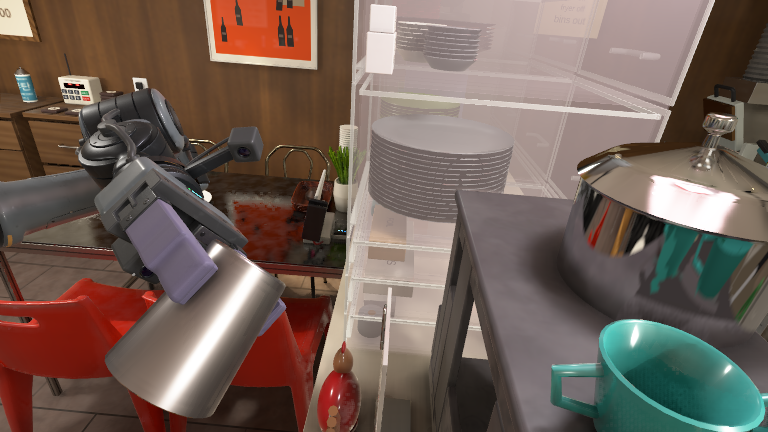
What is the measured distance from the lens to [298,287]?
7.832ft

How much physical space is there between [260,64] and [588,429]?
7.987 feet

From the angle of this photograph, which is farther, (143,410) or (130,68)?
(130,68)

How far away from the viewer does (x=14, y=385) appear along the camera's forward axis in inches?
52.70

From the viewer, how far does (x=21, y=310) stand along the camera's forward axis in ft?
3.493

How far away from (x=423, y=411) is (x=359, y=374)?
0.136 m

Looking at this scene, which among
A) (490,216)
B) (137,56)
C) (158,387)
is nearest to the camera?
(158,387)

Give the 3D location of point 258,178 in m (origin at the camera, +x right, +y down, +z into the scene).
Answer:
(-0.597, -0.178, 1.904)

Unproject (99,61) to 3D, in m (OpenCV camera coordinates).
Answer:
(-1.683, -0.914, 2.368)

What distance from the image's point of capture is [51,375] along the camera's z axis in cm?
124.4

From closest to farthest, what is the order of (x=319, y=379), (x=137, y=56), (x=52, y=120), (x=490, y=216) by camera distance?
(x=490, y=216) → (x=319, y=379) → (x=52, y=120) → (x=137, y=56)

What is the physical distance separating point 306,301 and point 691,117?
7.893 feet

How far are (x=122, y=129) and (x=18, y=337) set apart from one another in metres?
1.214

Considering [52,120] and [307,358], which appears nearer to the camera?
[307,358]

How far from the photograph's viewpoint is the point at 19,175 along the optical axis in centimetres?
226.2

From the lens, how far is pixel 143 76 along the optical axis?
2394 mm

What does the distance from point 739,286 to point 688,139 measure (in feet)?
8.683

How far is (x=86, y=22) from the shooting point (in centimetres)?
227.5

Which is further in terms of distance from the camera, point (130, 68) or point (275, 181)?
point (130, 68)

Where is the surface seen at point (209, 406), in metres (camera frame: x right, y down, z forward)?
(-0.102, 0.111, 0.234)

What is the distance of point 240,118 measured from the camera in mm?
2477

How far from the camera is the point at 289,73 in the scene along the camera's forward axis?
2.341m

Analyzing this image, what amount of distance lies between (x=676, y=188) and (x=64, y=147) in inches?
107.27
